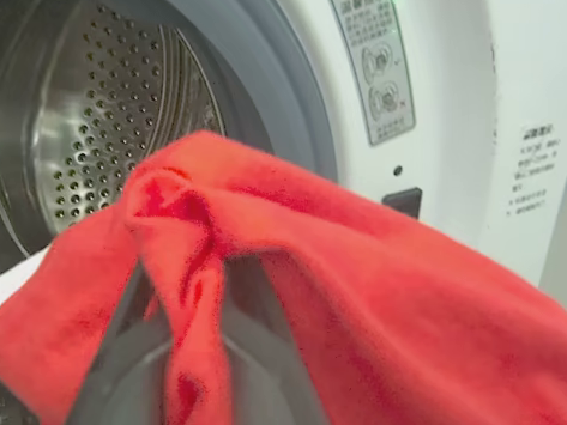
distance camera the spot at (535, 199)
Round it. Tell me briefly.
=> The depth is 32 centimeters.
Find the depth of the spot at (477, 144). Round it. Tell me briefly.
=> Somewhere near 29 centimeters.
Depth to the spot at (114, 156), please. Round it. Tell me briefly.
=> Roughly 62 centimeters from the viewpoint.
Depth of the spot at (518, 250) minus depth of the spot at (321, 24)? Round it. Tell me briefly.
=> It's 10 centimeters deeper.
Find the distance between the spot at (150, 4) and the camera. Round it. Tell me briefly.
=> 24 centimeters, roughly.
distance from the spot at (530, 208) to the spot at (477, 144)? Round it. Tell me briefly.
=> Best guess: 6 centimeters.
